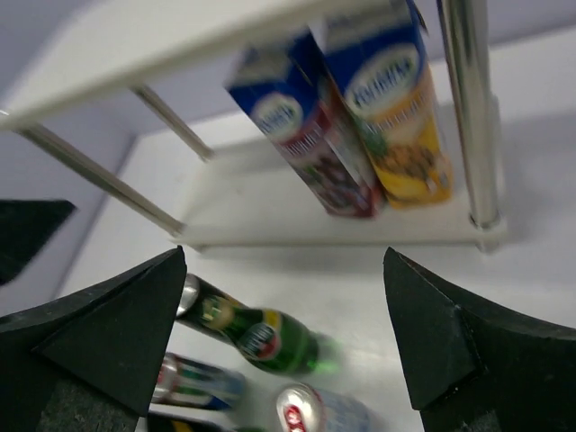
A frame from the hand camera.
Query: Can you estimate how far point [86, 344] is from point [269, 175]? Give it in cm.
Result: ~46.6 centimetres.
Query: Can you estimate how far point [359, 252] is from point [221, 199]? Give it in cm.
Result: ~23.3 centimetres.
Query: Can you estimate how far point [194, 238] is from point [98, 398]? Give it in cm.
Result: ~47.7 centimetres.
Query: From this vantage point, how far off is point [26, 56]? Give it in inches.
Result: ~30.5 inches.
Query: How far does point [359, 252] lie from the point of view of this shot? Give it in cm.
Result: ~47.9 centimetres.
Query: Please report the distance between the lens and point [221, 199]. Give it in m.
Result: ~0.563 metres.
